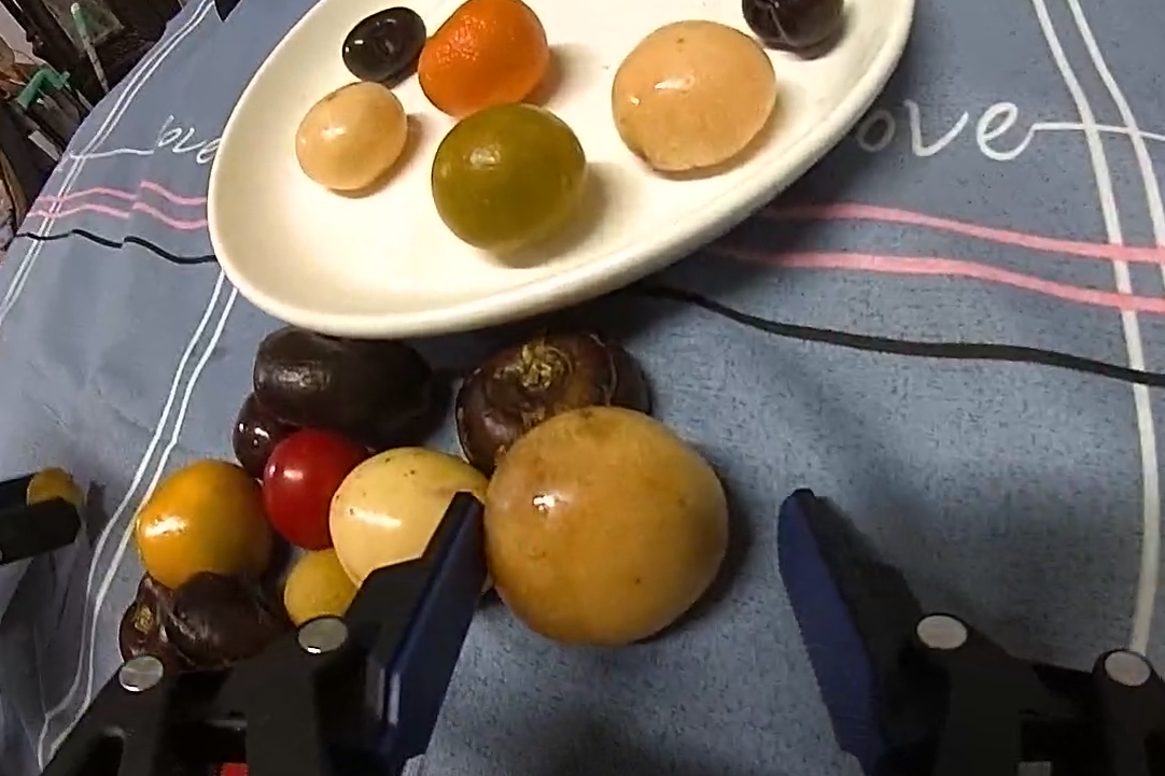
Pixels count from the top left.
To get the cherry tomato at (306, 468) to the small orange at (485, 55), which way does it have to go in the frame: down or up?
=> Up.
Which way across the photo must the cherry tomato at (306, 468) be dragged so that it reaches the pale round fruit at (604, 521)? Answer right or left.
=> Right.
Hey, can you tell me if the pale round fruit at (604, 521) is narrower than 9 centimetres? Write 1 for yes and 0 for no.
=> 1
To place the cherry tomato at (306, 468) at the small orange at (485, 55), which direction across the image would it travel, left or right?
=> Right.
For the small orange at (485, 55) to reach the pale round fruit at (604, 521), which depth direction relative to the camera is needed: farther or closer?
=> Closer.
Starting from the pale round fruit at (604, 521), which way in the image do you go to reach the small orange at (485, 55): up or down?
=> Up.
